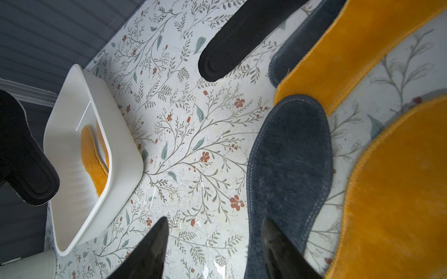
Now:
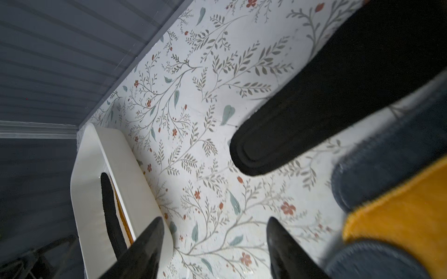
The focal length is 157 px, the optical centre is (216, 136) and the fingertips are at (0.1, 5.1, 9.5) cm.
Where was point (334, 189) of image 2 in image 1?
[270, 75]
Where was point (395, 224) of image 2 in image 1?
[303, 79]
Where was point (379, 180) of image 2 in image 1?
[296, 57]
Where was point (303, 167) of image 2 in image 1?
[251, 68]
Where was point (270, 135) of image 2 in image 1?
[229, 48]
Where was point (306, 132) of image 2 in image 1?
[253, 38]
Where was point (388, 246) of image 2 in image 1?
[299, 95]
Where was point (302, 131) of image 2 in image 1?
[251, 38]
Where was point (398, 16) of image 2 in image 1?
out of view
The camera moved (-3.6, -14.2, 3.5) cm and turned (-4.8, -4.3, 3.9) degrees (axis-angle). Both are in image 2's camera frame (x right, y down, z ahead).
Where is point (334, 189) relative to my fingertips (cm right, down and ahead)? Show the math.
Same point in image 1: (270, 75)
Lens distortion: small
Corrected for the turn = (270, 75) rotated by (4.8, 4.3, -3.9) degrees = (281, 53)
Parallax in y = 53 - 189 = -136 px
Pixels from centre = 53 - 136 = -83 px
Depth = (focal length * move down - pixels from centre * move ahead) / parallax = (157 * (-14.2) - (-83) * 3.5) / (-136) = (-2229.4 - (-290.5)) / (-136) = -1938.9 / (-136) = 14.3 cm
Right of the camera: about 10.8 cm
Down from the camera: about 4.5 cm
From the fingertips = (right, down, depth) - fingertips = (10.8, 4.5, 14.3) - (0.1, 5.1, 9.5) = (10.7, -0.6, 4.8) cm
Is that point where the fingertips would close? no
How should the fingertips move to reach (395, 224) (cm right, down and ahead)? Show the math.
Same point in image 1: (303, 79)
Lens distortion: small
Corrected for the turn = (303, 79) rotated by (4.8, 4.3, -3.9) degrees = (318, 54)
Parallax in y = 54 - 224 = -170 px
Pixels from centre = 54 - 136 = -82 px
Depth = (focal length * move down - pixels from centre * move ahead) / parallax = (157 * (-14.2) - (-82) * 3.5) / (-170) = (-2229.4 - (-287)) / (-170) = -1942.4 / (-170) = 11.4 cm
Right of the camera: about 13.1 cm
Down from the camera: about 6.0 cm
From the fingertips = (right, down, depth) - fingertips = (13.1, 6.0, 11.4) - (0.1, 5.1, 9.5) = (13.0, 0.9, 1.9) cm
Is that point where the fingertips would close? no
